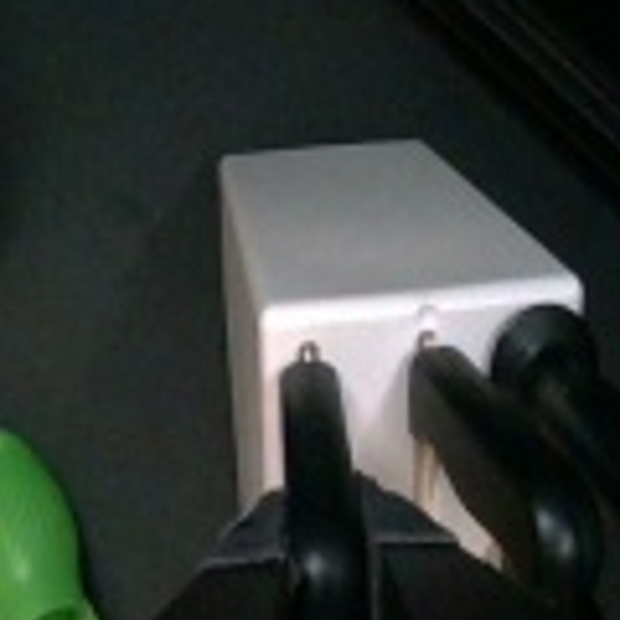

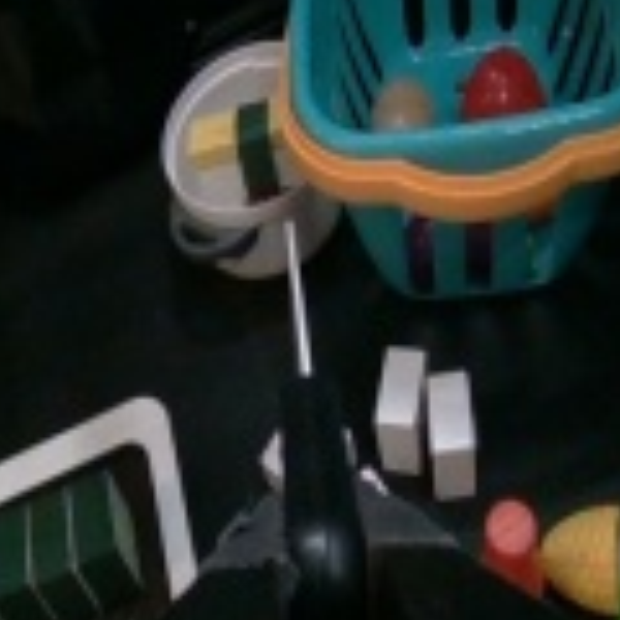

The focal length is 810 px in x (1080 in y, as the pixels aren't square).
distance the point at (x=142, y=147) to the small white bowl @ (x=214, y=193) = 13.0 centimeters
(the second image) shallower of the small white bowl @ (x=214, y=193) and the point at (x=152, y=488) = The point at (x=152, y=488)
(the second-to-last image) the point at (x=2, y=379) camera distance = 27.6 centimeters
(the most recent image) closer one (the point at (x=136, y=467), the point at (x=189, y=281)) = The point at (x=136, y=467)
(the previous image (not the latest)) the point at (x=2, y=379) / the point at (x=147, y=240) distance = 6.2 centimeters
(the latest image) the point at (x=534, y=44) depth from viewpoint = 55.5 centimeters
